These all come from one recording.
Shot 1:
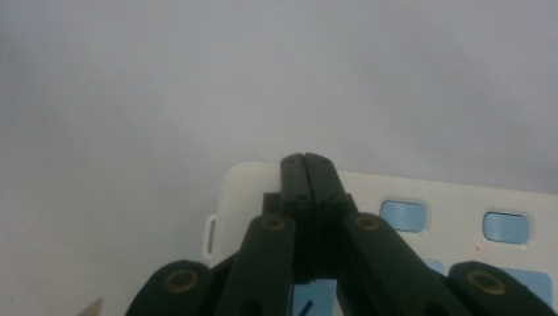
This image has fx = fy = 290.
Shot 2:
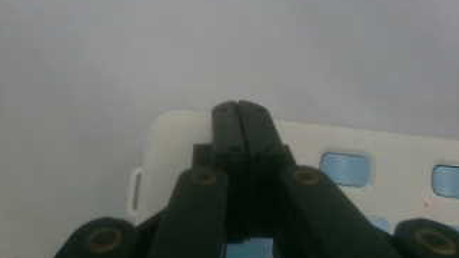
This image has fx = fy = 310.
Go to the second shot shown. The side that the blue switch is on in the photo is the right.
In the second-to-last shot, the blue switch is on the right.
